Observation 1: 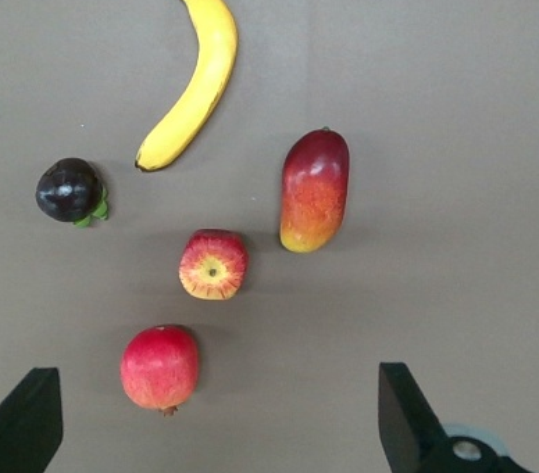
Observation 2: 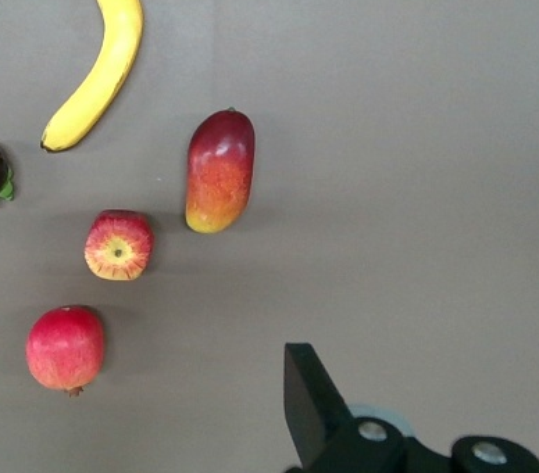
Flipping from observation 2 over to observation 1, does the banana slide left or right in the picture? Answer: Right.
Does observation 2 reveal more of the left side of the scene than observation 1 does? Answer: No.
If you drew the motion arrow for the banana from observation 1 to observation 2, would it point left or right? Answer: Left.
